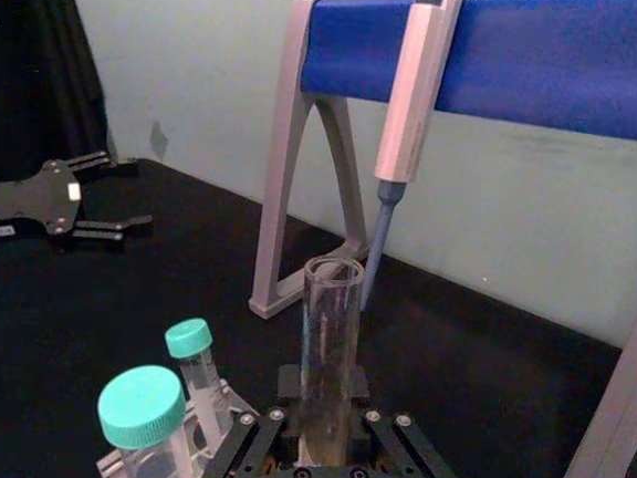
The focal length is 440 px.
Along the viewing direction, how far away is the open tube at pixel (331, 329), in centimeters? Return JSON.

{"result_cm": 12.5}

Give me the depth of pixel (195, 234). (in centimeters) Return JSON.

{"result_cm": 57.7}

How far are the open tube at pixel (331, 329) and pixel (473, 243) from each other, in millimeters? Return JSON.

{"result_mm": 351}

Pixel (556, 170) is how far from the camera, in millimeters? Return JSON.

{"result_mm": 364}

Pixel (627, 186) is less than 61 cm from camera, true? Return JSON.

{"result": true}

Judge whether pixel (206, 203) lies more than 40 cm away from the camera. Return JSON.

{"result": true}

